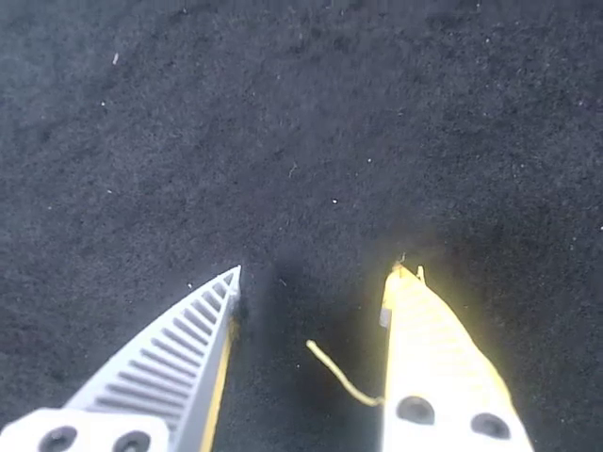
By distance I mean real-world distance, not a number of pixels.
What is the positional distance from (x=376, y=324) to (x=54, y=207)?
0.380 feet

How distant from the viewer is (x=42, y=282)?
144 millimetres

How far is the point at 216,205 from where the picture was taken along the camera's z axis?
145 millimetres

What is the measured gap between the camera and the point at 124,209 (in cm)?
14.3

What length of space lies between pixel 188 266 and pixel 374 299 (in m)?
0.07

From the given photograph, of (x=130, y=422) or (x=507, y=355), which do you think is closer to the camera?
(x=130, y=422)

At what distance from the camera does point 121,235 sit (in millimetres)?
144

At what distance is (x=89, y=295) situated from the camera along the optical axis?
14.5 centimetres

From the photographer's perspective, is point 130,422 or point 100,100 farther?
point 100,100

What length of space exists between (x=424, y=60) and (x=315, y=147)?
0.153 feet

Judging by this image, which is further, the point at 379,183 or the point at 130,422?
the point at 379,183

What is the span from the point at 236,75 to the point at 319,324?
89mm

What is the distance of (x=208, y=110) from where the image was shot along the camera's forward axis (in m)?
0.14

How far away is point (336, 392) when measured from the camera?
0.498 ft

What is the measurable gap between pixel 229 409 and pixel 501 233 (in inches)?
4.48

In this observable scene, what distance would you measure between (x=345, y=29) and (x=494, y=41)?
0.167 ft

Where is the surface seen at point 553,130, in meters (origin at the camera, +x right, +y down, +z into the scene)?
(0.091, -0.031, 0.149)

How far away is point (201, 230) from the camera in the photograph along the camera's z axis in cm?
14.5

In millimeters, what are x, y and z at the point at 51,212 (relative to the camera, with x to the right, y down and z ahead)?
(-79, -2, 142)

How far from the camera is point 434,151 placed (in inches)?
5.79

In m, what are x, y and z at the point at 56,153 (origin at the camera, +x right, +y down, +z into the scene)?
(-0.077, -0.022, 0.141)
